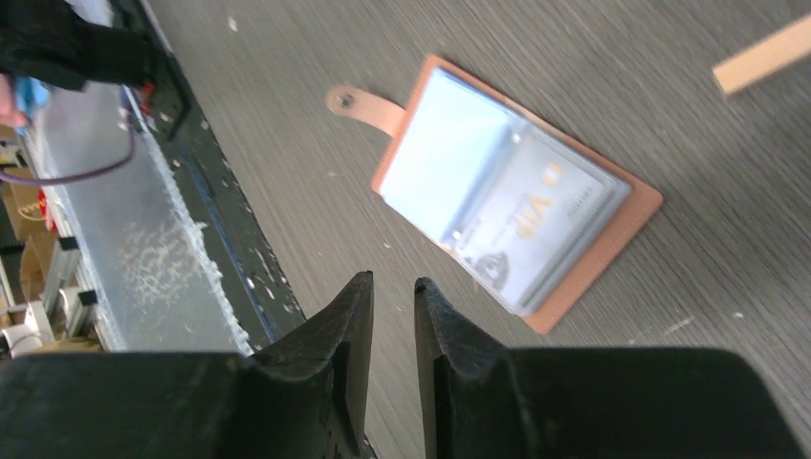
| end effector lateral offset to the card holder at column 356, row 104 | Left by 1.1 in. |
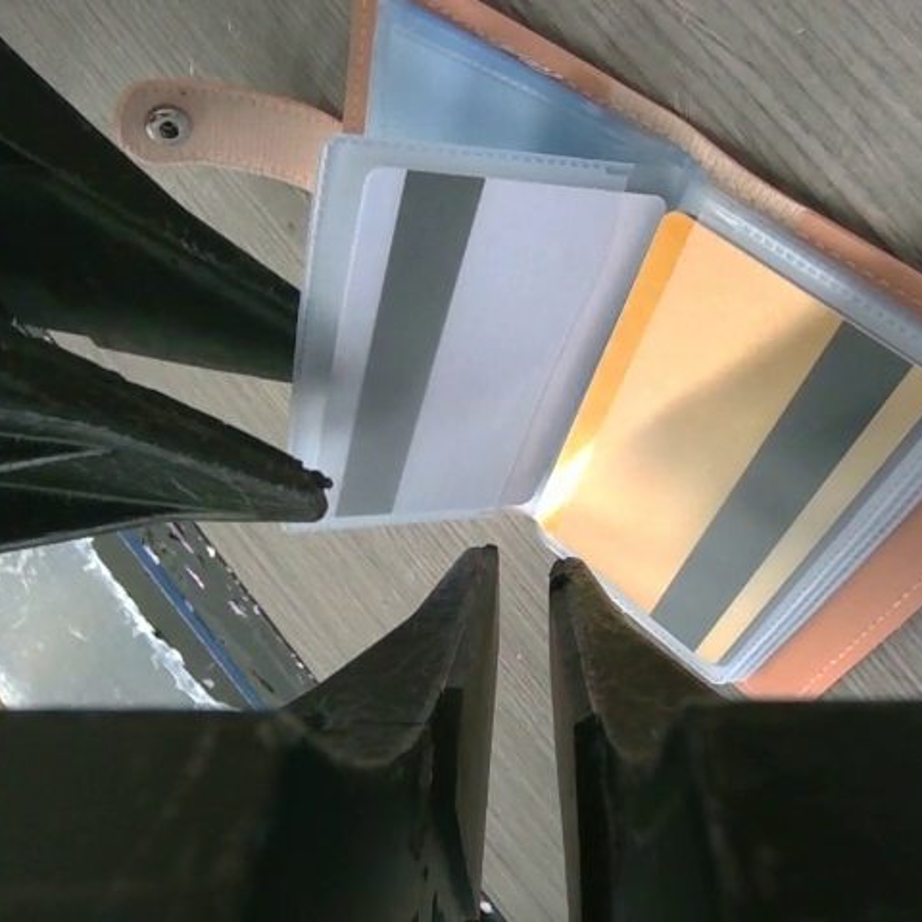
| end effector lateral offset to the salmon-brown card holder at column 465, row 81 | Left by 0.4 in. |
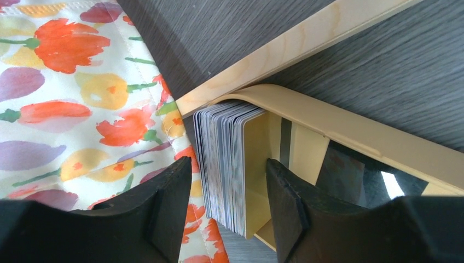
| end effector lateral offset to the cloth at column 92, row 130 | Left by 3.7 in. |
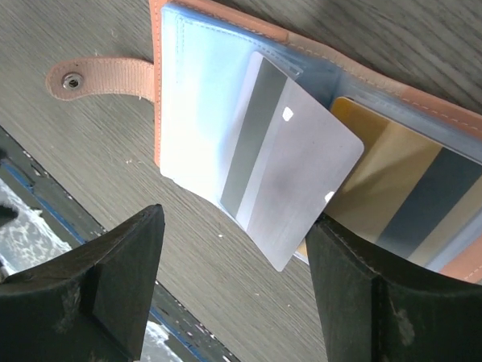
| end effector lateral offset to the card at column 416, row 190 | Right by 2.3 in. |
